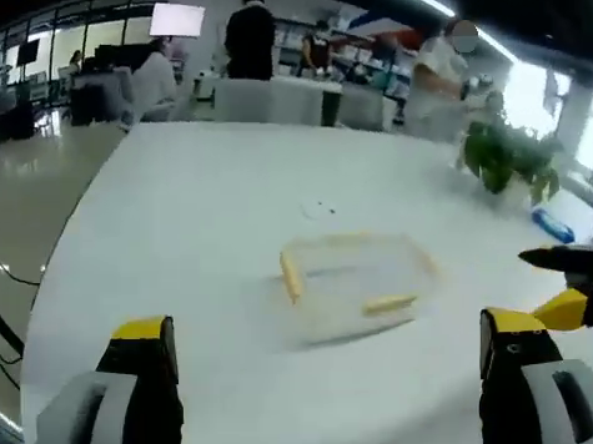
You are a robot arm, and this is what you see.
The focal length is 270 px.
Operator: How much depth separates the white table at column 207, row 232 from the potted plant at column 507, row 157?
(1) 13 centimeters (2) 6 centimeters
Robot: (1)
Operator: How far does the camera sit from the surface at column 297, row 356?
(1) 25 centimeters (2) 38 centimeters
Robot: (1)
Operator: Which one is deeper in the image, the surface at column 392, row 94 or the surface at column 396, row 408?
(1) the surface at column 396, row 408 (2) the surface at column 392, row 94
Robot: (2)
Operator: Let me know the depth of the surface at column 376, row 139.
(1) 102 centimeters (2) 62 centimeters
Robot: (1)
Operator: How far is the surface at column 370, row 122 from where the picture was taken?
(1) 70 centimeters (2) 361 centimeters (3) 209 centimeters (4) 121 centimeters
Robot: (3)
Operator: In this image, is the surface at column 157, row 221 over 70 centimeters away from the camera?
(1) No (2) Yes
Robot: (1)
